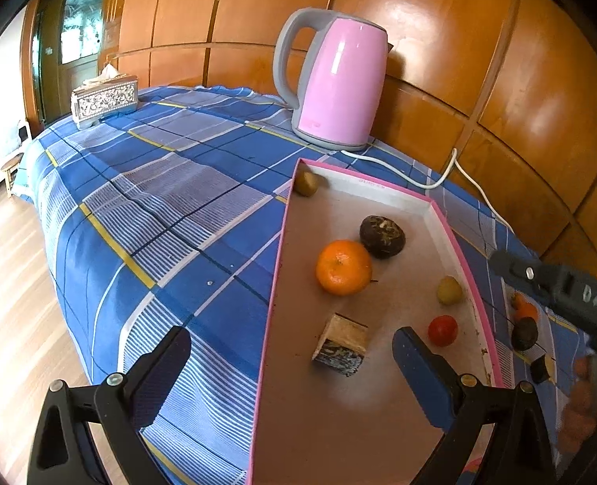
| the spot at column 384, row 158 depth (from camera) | 42.3 centimetres |
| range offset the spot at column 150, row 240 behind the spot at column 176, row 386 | 5.8 centimetres |
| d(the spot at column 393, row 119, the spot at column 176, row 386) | 59.6 centimetres |
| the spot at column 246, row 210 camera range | 23.2 centimetres |
